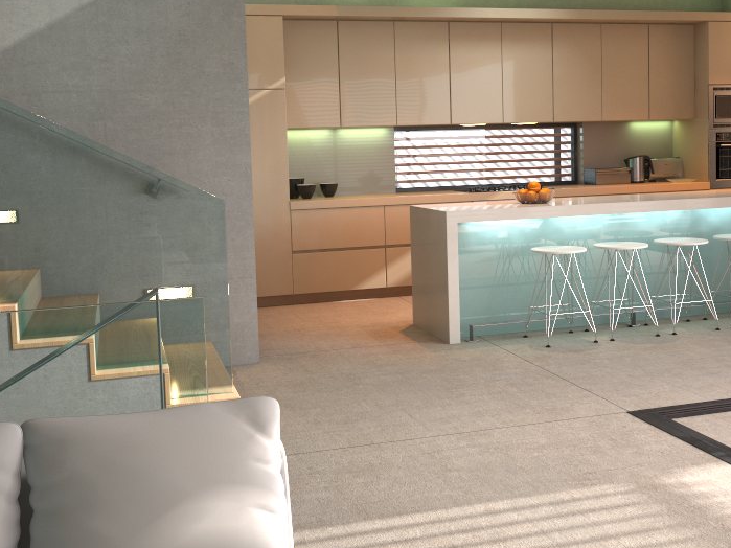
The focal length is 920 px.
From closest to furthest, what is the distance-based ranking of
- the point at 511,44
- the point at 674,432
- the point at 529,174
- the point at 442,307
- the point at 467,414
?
the point at 674,432 < the point at 467,414 < the point at 442,307 < the point at 511,44 < the point at 529,174

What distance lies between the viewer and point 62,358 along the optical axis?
228 centimetres

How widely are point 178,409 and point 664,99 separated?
8.20m

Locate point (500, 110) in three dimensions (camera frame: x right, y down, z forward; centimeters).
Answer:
(127, -154, 858)

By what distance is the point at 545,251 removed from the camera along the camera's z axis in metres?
6.06

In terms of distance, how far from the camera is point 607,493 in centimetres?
356

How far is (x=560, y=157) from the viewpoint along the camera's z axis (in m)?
9.38

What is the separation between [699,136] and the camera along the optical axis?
9087mm

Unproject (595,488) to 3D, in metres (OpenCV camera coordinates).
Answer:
(0.89, 0.83, 3.61)

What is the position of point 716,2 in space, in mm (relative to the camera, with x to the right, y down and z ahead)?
(3712, -2863, 9474)

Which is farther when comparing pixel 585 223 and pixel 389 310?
pixel 389 310

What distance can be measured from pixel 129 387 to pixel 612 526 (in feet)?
5.95

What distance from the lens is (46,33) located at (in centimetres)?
537

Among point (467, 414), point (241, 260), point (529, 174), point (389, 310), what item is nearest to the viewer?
point (467, 414)

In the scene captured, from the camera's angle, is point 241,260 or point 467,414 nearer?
point 467,414

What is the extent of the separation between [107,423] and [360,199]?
21.1 feet

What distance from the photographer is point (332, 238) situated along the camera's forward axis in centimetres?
807

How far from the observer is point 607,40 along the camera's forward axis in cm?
877

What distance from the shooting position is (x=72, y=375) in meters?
2.30

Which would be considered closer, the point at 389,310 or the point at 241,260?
the point at 241,260

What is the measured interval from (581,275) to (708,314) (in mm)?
1130

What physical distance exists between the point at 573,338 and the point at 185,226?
3040mm

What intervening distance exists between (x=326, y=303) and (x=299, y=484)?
4.34 m
